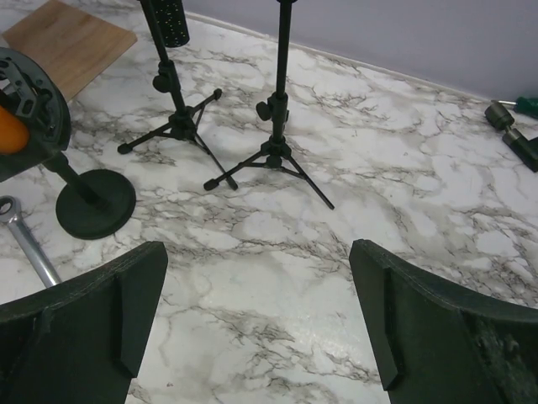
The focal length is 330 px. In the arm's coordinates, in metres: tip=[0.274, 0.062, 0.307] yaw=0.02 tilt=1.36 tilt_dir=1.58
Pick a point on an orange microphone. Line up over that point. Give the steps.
Orange microphone: at (13, 132)
Where the gripper would land: (261, 331)
Offset right in the image ≈ -0.183 m
Offset up in the image ≈ 0.109 m
Image right, in the arm's axes = (cos(yaw), sin(yaw)) = (cos(0.02), sin(0.02)) = (1.000, 0.020)
Image up, in the arm's axes = (-sin(yaw), cos(yaw)) = (-0.020, 1.000)
Move = offset right × image right + offset up × image up = -0.183 × (1.000, 0.020) + 0.109 × (-0.020, 1.000) = (-0.185, 0.105) m
New position = tip + move = (0.274, 0.062) + (-0.185, 0.105) = (0.089, 0.167) m
Distance to move = √((-0.185)² + 0.105²) = 0.213 m
Lined up to begin with (within 0.02 m)? 0.213 ≥ 0.02, so no
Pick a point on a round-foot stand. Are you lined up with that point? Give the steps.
Round-foot stand: at (88, 222)
Where the gripper would land: (261, 331)
Offset right in the image ≈ -0.242 m
Offset up in the image ≈ 0.141 m
Image right, in the arm's axes = (cos(yaw), sin(yaw)) = (cos(0.02), sin(0.02)) = (1.000, 0.020)
Image up, in the arm's axes = (-sin(yaw), cos(yaw)) = (-0.020, 1.000)
Move = offset right × image right + offset up × image up = -0.242 × (1.000, 0.020) + 0.141 × (-0.020, 1.000) = (-0.245, 0.136) m
New position = tip + move = (0.274, 0.062) + (-0.245, 0.136) = (0.029, 0.198) m
Distance to move = √((-0.245)² + 0.136²) = 0.280 m
Lined up (within 0.02 m)? 0.280 ≥ 0.02, so no
